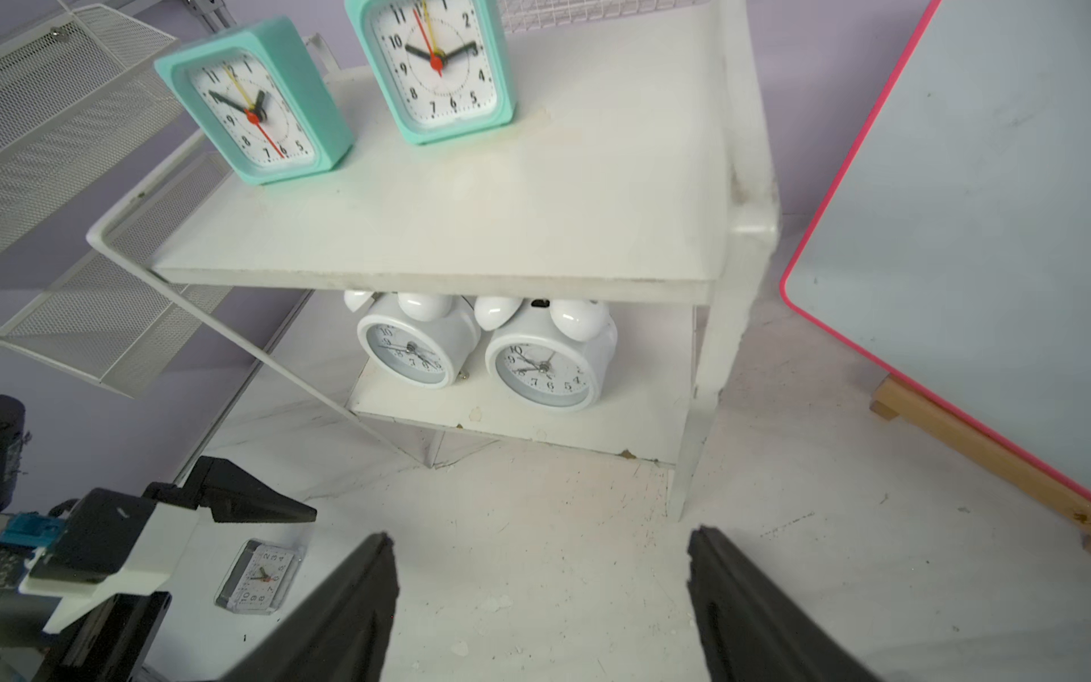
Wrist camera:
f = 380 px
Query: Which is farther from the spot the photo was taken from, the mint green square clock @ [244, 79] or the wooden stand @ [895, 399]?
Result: the wooden stand
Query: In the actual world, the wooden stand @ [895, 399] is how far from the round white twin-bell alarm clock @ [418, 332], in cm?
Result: about 42.1 cm
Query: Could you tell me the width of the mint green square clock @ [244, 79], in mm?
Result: about 66 mm
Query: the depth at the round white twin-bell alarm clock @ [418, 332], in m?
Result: about 0.263 m
